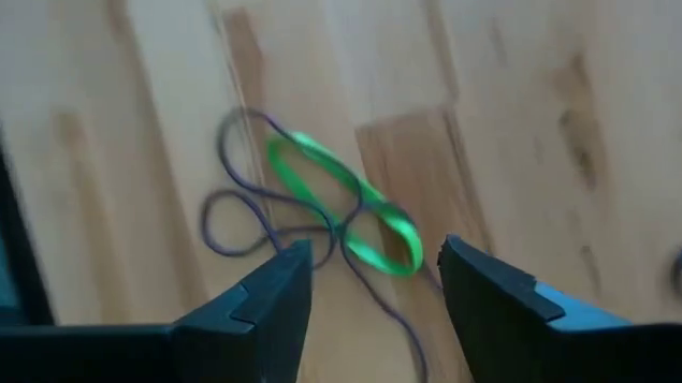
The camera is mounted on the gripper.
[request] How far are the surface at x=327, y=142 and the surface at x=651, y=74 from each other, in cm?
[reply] Approximately 11.8 centimetres.
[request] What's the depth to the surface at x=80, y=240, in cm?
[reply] About 18.0 centimetres.
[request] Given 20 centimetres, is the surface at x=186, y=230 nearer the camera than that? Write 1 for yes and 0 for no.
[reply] 1
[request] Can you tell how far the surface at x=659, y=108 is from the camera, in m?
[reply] 0.117 metres or so.
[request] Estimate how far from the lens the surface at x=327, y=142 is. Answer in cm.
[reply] I'd say 14.5 centimetres.
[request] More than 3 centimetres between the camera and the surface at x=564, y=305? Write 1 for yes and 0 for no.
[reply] 1
